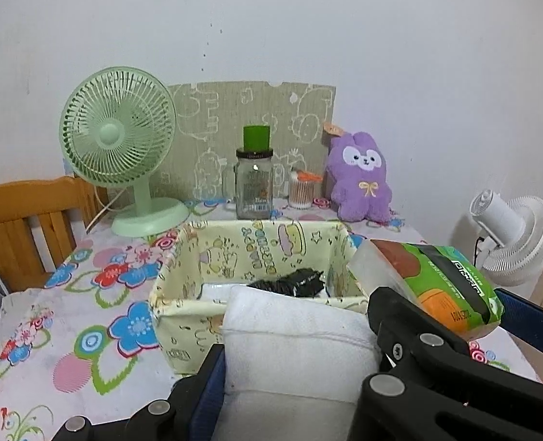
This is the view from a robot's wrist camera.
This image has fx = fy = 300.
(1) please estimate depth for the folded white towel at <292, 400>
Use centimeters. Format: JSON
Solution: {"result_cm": 8.1}
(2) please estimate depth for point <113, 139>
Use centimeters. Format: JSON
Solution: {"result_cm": 42.2}
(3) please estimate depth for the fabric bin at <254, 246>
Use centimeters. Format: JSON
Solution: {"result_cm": 36.2}
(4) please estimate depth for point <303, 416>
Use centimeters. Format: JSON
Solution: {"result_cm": 7.7}
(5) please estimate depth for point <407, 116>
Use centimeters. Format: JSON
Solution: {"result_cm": 67.3}
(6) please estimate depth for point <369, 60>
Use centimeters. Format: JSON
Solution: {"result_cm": 61.2}
